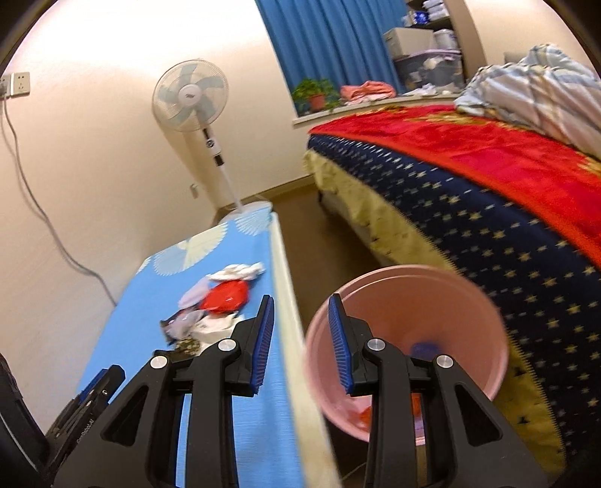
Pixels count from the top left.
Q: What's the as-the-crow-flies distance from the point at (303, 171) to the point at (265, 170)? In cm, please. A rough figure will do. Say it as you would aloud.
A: twenty-eight centimetres
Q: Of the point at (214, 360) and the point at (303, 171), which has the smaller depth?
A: the point at (214, 360)
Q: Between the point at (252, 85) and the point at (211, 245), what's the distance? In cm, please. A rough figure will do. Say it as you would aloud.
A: one hundred twenty-eight centimetres
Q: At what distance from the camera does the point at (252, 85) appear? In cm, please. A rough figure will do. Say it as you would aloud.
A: one hundred twenty-five centimetres
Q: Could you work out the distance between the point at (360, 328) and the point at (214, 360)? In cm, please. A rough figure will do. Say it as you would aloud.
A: six centimetres
